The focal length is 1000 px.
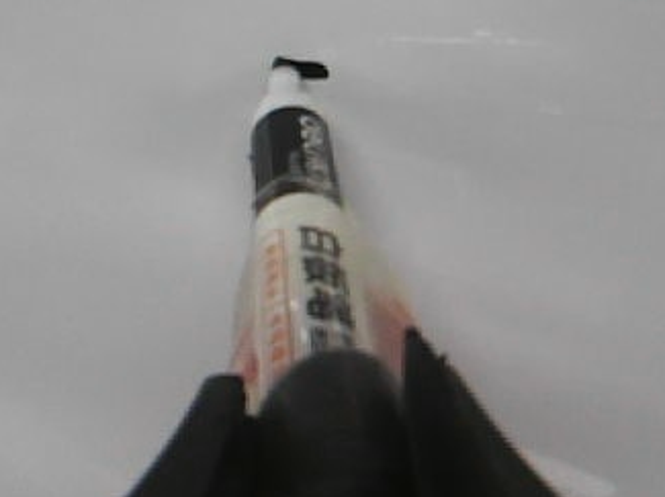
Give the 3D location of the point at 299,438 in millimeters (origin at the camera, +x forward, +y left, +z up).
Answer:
(98, 3, -18)

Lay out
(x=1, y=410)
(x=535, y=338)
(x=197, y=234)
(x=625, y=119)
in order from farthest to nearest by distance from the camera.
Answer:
1. (x=1, y=410)
2. (x=197, y=234)
3. (x=535, y=338)
4. (x=625, y=119)

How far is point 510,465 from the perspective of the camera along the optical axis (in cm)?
8.9

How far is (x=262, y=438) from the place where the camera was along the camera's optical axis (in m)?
0.10

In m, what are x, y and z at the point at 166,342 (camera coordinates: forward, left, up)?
(0.249, 0.041, -0.023)

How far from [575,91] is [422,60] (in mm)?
30

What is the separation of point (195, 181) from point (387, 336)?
0.06 m

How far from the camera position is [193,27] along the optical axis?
21.6cm

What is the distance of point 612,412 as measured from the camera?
206 mm

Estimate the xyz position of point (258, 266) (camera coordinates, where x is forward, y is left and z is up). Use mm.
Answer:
(181, 13, -3)

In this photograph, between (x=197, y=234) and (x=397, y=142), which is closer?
(x=397, y=142)

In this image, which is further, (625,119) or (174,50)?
(174,50)

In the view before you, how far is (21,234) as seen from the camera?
0.834 ft

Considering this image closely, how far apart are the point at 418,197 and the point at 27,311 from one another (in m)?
0.12

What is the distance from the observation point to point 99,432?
270mm

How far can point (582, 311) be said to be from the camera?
0.654ft

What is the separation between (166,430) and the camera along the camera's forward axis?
26.1cm

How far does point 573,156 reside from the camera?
0.19 m

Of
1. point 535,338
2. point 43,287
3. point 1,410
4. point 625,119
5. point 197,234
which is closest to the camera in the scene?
point 625,119

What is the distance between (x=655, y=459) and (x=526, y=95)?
0.08 m

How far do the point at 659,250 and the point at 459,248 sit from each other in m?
0.04

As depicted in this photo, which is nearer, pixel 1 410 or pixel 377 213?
pixel 377 213
